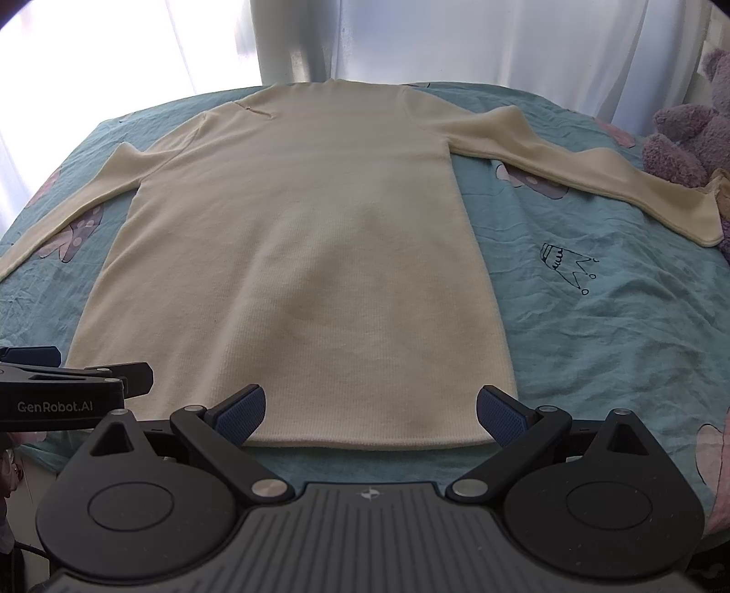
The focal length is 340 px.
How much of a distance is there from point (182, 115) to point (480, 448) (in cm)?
68.5

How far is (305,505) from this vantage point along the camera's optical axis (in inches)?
1.94

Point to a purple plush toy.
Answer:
(688, 136)

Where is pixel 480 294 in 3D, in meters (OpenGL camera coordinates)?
(0.083, 0.012, -0.253)

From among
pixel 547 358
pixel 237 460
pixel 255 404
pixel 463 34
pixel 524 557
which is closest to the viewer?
pixel 524 557

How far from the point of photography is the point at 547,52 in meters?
0.447

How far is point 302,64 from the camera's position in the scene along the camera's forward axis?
53.0cm

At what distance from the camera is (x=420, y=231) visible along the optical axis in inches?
11.33

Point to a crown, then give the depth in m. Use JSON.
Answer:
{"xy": [566, 267], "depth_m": 0.271}

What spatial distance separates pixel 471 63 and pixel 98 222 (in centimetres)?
69.4

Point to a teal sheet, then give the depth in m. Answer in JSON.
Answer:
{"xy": [593, 329], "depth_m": 0.233}

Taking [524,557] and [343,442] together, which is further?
[343,442]

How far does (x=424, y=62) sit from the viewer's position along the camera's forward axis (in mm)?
532

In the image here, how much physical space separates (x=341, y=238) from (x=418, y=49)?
1.659ft

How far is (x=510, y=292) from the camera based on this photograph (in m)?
0.260

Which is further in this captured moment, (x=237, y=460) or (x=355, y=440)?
(x=355, y=440)

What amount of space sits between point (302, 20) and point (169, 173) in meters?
0.385

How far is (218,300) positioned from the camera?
258 millimetres

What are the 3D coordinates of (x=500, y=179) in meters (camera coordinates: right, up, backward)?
(0.139, 0.142, -0.332)

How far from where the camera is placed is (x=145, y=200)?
339mm
